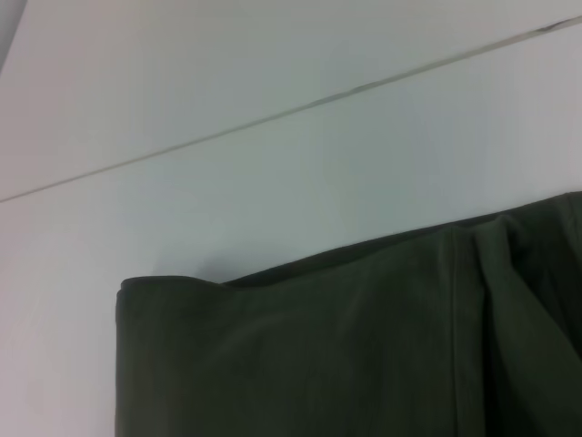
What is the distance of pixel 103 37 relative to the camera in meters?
0.632

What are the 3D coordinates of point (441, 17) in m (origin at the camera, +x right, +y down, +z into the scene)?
(0.088, -0.122, 0.337)

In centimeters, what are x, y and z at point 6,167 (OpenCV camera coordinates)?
(-34.1, -6.2, 65.4)

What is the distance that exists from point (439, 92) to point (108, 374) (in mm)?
293

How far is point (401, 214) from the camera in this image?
0.983 ft

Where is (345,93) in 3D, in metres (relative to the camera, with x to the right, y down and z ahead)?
(0.032, -0.083, 0.362)

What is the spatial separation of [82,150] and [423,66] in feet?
1.210

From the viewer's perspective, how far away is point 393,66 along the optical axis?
0.345 metres

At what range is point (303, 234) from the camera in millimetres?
337

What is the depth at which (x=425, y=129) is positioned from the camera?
312 millimetres

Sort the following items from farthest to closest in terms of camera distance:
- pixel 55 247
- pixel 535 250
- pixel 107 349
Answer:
pixel 55 247, pixel 107 349, pixel 535 250

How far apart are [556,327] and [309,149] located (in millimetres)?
193

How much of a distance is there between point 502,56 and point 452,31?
41 mm

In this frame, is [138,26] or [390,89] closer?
[390,89]

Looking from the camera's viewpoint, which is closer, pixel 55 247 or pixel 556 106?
pixel 556 106

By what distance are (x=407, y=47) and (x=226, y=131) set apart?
15.4 cm

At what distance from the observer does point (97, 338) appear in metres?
0.419

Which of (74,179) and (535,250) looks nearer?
(535,250)

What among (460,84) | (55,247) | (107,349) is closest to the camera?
(460,84)

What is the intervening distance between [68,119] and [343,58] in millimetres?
361

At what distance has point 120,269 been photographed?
439 mm

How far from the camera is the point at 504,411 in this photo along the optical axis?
22.0cm

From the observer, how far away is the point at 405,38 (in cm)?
34.8
